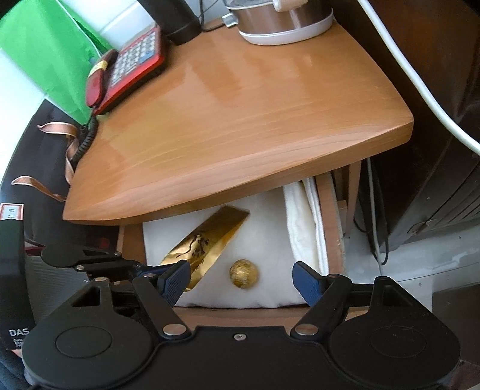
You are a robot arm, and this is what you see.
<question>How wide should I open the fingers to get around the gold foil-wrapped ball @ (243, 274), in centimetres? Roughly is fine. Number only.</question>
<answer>4</answer>
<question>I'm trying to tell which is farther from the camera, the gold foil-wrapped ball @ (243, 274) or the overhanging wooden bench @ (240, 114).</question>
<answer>gold foil-wrapped ball</answer>
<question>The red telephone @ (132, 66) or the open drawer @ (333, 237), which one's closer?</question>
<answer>open drawer</answer>
